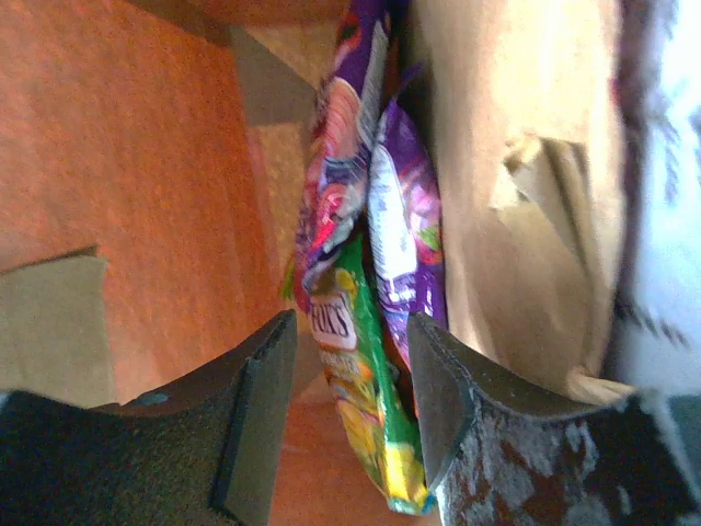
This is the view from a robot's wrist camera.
> Is point 288,472 more distant from the camera than 60 cm? Write 1 for yes and 0 for no.
0
> Depth of point 250,420 from the viewer? Give it in cm. Digits only.
8.4
> What's the distance from my viewpoint to point 642,130? Give it in cm. Digits only.
6.3
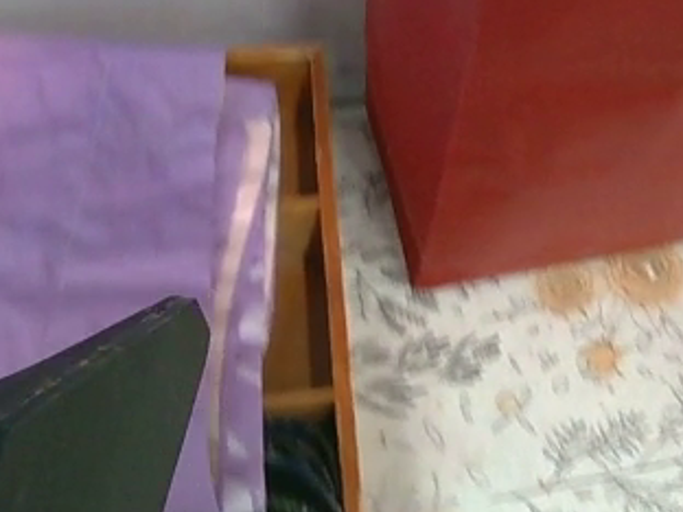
> Is point 664,66 more distant from the camera than 12 cm? Write 1 for yes and 0 for no.
1
> Depth of point 68,180 from the viewer? Give it in cm. Digits only.
33.2
> What's the distance from my viewpoint to point 397,243? Give it in cm. Digits only.
40.5
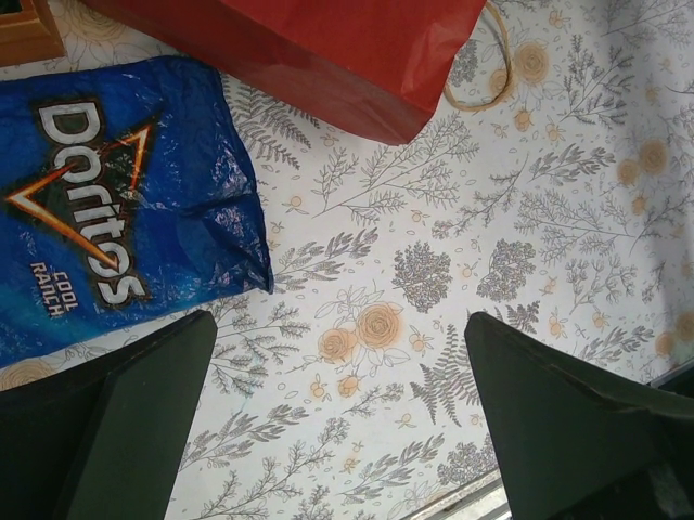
> Is point 108,445 more distant from the camera than 4.7 cm? Write 1 for yes and 0 for no.
1
> Depth of point 565,362 from the viewer? Give it in cm. Digits only.
9.7
> What's the distance from my viewpoint to point 652,418? Give it in cm. Digits only.
6.1
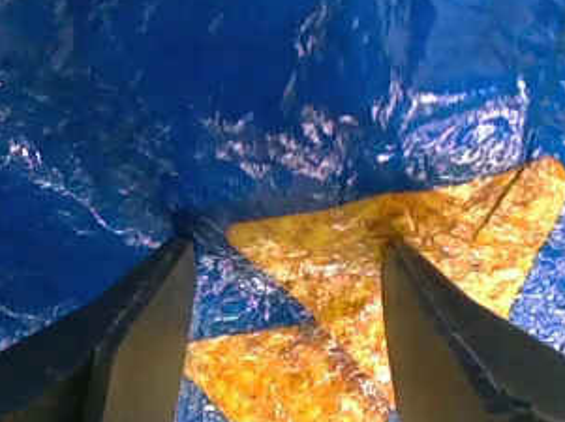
> Is point 528,209 more distant from the camera than 30 cm? Write 1 for yes and 0 for no.
0
> Depth of point 107,60 from the viewer? Give it in cm. Digits only.
12.3
> What's the distance from my viewpoint to point 549,177? Give it in cm. Digits only.
13.8
